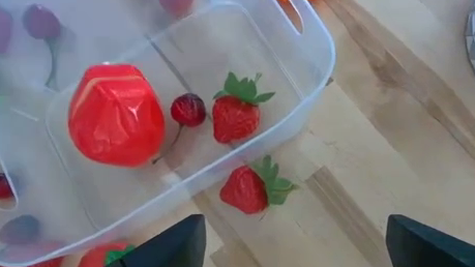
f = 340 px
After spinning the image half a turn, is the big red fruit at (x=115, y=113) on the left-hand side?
No
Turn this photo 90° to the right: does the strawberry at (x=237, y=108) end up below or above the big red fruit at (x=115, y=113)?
Below
